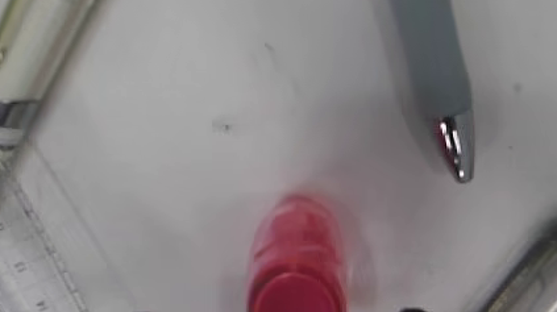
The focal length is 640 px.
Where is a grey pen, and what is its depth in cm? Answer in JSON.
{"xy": [427, 23], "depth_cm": 12.8}
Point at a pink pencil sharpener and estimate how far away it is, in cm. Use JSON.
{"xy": [300, 300], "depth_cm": 12.0}
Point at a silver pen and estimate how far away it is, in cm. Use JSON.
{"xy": [552, 274], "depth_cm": 14.4}
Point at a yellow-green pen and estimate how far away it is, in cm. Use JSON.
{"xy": [40, 23], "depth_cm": 13.4}
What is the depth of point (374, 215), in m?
0.150
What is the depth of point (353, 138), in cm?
14.5
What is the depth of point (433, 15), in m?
0.128
